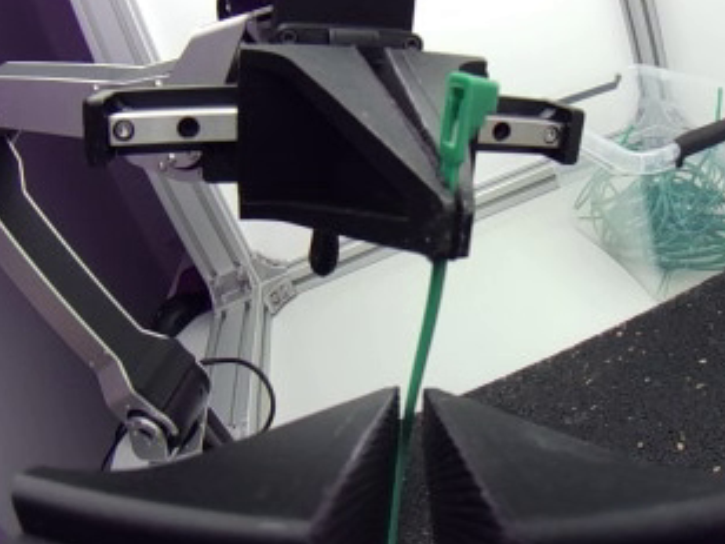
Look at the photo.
Pixel (76, 396) has a depth from the camera of 1.581 metres.
From the viewpoint of this photo, pixel (601, 354) is 0.444 metres away.
Between pixel (130, 210) and pixel (354, 118), the nearer to the camera turns out to be pixel (354, 118).
The distance between the camera and pixel (613, 166) comes out to 0.416 metres.
The range offset of pixel (683, 361) beyond pixel (707, 439) is 0.070 metres.
A straight line from pixel (76, 396) to pixel (707, 439) would be 1.775 metres long.
